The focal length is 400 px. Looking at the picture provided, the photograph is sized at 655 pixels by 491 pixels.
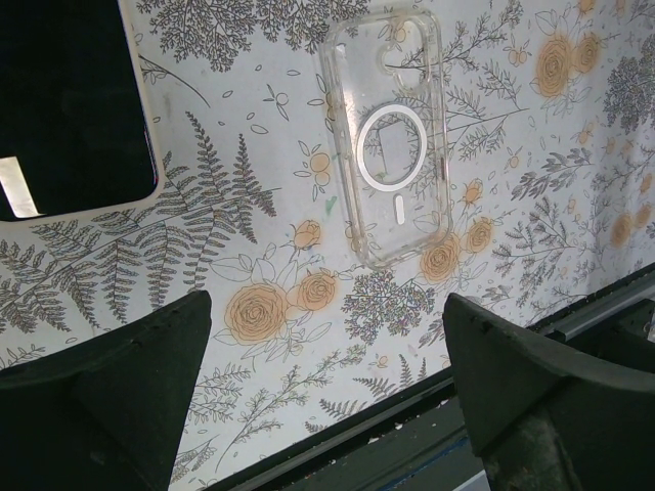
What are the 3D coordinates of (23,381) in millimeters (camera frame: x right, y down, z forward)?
(-49, 21, 64)

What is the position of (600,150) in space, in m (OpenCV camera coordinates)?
(0.253, -0.092, 0.368)

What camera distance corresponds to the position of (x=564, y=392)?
7.2cm

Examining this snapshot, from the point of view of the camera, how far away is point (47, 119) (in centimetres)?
16.0

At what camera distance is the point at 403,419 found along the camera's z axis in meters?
0.343

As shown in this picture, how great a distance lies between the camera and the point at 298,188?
235 millimetres

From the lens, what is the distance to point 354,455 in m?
0.324

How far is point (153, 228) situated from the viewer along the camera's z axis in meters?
0.203

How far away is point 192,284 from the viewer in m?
0.221

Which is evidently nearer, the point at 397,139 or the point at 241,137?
the point at 241,137

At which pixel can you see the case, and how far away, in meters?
(394, 143), 0.257 meters

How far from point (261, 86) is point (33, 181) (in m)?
0.113

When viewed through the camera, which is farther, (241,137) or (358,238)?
(358,238)

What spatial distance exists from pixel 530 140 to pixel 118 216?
0.301 m

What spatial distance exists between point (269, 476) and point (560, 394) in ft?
0.882

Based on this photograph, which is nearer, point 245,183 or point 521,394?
point 521,394

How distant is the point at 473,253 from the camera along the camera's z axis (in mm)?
323
